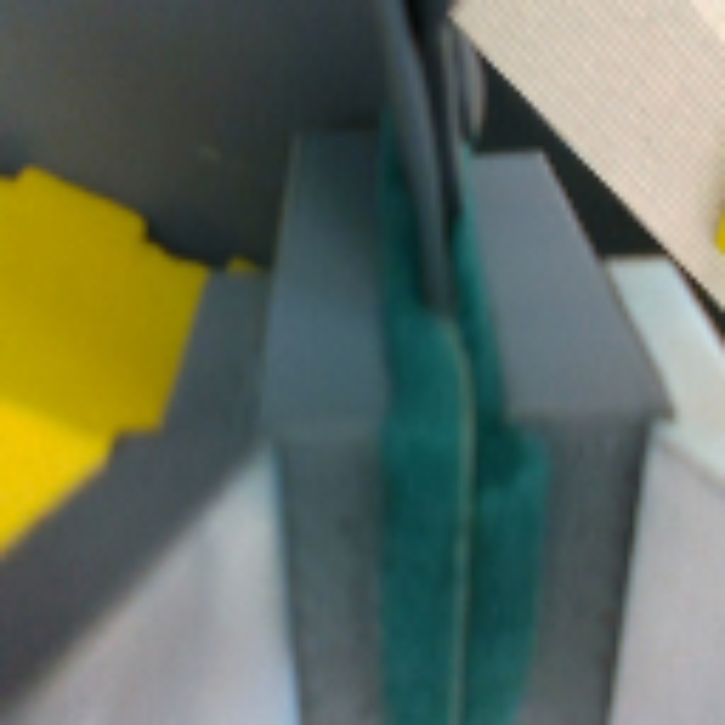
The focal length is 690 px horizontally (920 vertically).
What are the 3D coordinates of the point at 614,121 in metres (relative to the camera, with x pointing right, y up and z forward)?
(0.067, 0.049, 0.185)

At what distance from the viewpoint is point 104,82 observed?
17.6 centimetres

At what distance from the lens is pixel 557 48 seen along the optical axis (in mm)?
179

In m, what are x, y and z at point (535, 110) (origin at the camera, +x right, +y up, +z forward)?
(0.046, 0.051, 0.184)

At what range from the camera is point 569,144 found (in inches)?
7.34

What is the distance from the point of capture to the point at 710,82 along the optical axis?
7.11 inches

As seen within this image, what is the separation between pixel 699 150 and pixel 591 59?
3.6 centimetres

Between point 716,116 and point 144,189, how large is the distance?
0.498 ft

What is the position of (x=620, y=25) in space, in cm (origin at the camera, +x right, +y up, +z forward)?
(6.6, 6.6, 17.7)

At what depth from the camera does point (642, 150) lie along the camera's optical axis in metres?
0.187

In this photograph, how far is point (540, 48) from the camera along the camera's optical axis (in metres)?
0.179

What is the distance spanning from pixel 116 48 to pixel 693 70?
147 mm

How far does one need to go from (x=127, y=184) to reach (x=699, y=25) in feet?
0.494

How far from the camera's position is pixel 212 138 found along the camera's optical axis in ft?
0.590

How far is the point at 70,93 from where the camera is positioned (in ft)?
0.581

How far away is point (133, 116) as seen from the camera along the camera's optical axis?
0.179 metres

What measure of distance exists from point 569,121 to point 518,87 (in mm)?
16

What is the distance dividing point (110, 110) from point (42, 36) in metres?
0.020
